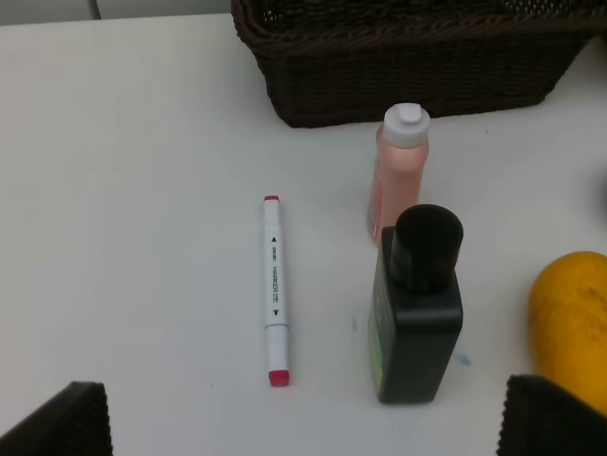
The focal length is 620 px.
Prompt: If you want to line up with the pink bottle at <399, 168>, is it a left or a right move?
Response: right

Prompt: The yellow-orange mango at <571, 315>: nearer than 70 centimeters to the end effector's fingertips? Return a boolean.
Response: true

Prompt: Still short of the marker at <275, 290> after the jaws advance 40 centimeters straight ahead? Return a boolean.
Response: false

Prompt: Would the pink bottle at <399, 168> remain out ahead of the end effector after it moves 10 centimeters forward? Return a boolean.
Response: true

